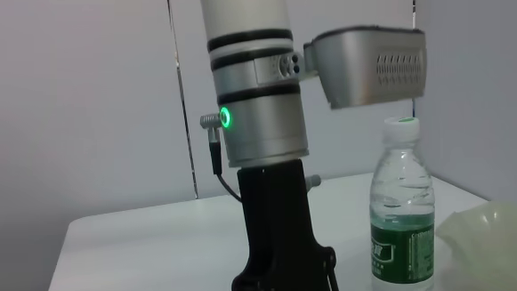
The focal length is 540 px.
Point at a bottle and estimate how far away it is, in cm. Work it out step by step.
Pixel: (402, 197)
Endpoints: (370, 213), (433, 213)
Span in the image = 433 - 370 = 63 px
Physical span: about 5.7 cm
Depth = focal length * physical span / span in the image = 540 * 5.7 / 63 = 48.9 cm
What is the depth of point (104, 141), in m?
0.860
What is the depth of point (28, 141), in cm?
83.0
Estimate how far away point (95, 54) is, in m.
0.820
